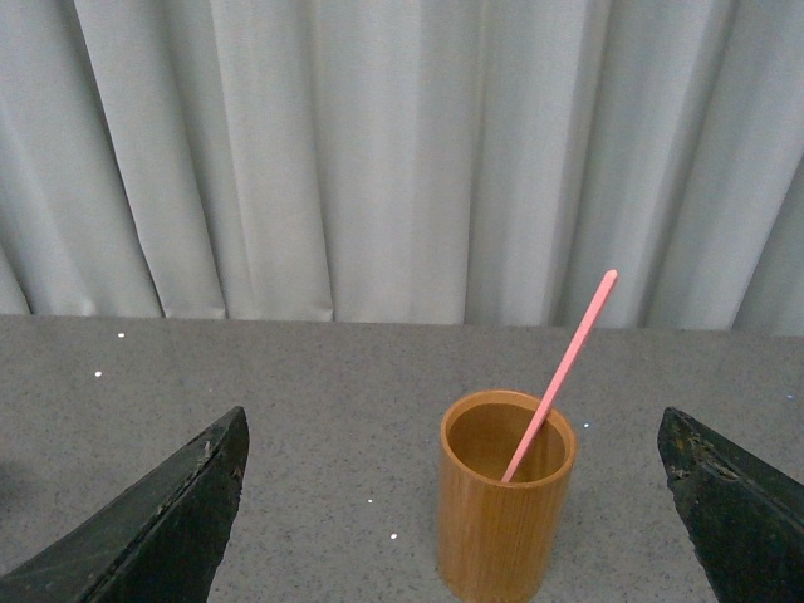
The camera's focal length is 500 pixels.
Which direction and how far sideways to align the fingertips with the orange-brown wooden holder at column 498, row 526? -> right by 48 mm
In the wrist cam view, is the orange-brown wooden holder up or down from where the gripper points, and by how much? -> down by 190 mm
how far forward along the tool axis is the orange-brown wooden holder relative to the finger tips -> roughly 115 mm
